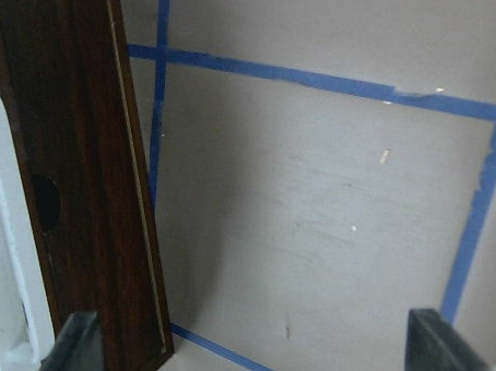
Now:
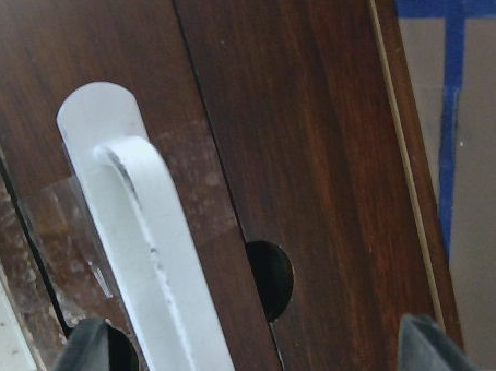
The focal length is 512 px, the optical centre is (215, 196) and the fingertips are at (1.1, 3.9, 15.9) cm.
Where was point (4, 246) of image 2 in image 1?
out of view
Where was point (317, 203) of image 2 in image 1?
[78, 158]
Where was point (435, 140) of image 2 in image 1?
[148, 133]
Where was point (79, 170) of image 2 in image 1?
out of view
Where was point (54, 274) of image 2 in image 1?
out of view
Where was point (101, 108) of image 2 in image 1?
out of view
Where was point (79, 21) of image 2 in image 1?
out of view
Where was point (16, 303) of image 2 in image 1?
out of view
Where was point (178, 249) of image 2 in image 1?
[7, 151]
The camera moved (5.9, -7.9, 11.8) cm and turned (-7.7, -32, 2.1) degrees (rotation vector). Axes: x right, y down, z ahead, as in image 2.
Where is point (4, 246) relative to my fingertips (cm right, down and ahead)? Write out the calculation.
Same point in image 1: out of view, so can't triangulate
Depth by eye: about 17.6 cm
Right of the camera = (x - centre x) * depth / focal length = (4 - 215) * 17.6 / 512 = -7.3 cm
Down from the camera = (y - centre y) * depth / focal length = (246 - 196) * 17.6 / 512 = 1.7 cm
Offset = (right, down, depth) - fingertips = (-7.3, 1.7, 17.6) - (1.1, 3.9, 15.9) = (-8.4, -2.2, 1.7) cm
Between the fingers? no
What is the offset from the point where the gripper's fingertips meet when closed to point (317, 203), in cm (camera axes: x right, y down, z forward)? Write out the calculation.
Same point in image 1: (78, 158)
Lens distortion: small
Corrected for the turn = (78, 158) rotated by (7.7, 32, -2.1) degrees = (370, 85)
Shift in y = 85 - 203 = -118 px
Pixels from centre = 85 - 196 = -111 px
Depth = (focal length * move down - pixels from centre * move ahead) / shift = (512 * (-7.9) - (-111) * 11.8) / (-118) = (-4044.8 - (-1309.8)) / (-118) = -2735 / (-118) = 23.2 cm
Right of the camera = (x - centre x) * depth / focal length = (317 - 215) * 23.2 / 512 = 4.6 cm
Down from the camera = (y - centre y) * depth / focal length = (203 - 196) * 23.2 / 512 = 0.3 cm
Offset = (right, down, depth) - fingertips = (4.6, 0.3, 23.2) - (1.1, 3.9, 15.9) = (3.5, -3.6, 7.3) cm
Between the fingers? no
